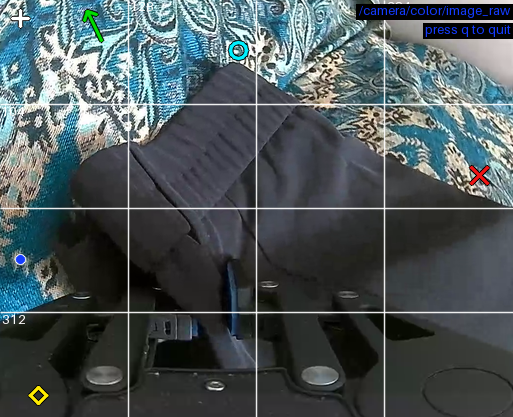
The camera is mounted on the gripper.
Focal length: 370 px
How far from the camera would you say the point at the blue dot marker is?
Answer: 123 millimetres from the camera.
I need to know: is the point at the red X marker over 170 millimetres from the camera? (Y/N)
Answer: Y
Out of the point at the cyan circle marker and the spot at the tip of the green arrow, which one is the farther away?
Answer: the point at the cyan circle marker
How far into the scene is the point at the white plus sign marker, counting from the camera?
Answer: Close to 117 millimetres.
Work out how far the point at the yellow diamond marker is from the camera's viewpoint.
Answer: I'd say 49 millimetres.
